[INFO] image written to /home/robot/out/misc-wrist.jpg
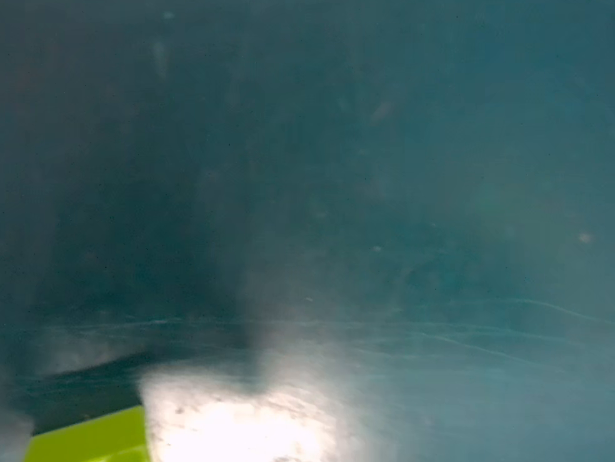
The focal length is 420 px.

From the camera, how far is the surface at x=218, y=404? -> Approximately 11.2 centimetres.
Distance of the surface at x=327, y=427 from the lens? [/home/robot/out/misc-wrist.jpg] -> About 12.7 centimetres.
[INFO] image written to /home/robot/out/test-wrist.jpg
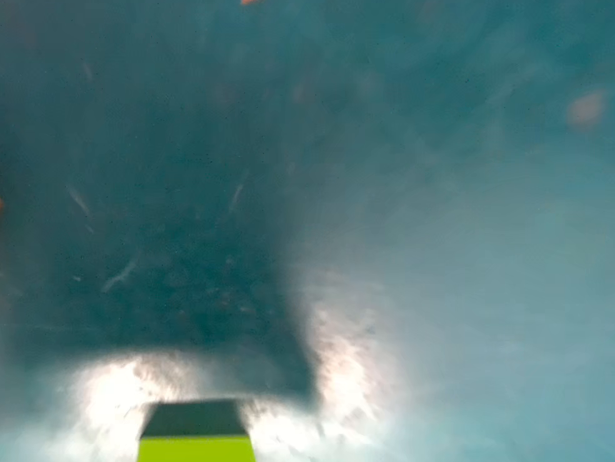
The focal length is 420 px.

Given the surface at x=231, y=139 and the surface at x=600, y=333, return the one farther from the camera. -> The surface at x=600, y=333 is farther.
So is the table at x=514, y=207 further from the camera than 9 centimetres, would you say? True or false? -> True.
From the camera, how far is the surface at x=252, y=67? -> 9.5 centimetres.
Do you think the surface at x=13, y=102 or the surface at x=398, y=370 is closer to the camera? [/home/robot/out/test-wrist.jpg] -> Looks like the surface at x=13, y=102.
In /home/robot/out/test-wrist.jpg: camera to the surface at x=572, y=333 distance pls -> Maybe 13.4 centimetres.
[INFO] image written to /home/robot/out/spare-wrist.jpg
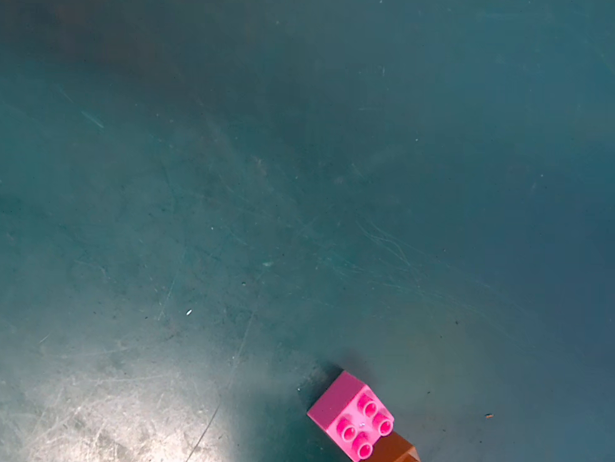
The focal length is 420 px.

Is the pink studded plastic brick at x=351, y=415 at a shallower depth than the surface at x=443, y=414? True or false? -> True.
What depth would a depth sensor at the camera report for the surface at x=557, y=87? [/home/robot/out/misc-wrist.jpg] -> Its depth is about 13.3 centimetres.
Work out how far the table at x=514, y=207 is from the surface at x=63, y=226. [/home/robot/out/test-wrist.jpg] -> Somewhere around 11.0 centimetres.
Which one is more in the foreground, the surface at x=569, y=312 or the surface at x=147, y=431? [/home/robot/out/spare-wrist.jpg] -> That's the surface at x=147, y=431.
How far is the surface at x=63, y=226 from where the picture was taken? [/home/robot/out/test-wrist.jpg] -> Around 9.0 centimetres.
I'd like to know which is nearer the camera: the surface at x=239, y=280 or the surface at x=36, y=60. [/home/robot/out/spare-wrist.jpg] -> Looks like the surface at x=36, y=60.
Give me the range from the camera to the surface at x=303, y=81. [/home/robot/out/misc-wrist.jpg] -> About 10.6 centimetres from the camera.
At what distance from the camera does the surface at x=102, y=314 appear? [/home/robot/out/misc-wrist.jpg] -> Estimated at 9.6 centimetres.
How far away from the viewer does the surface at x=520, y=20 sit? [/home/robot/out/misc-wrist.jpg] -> The camera is 12.5 centimetres from the surface at x=520, y=20.
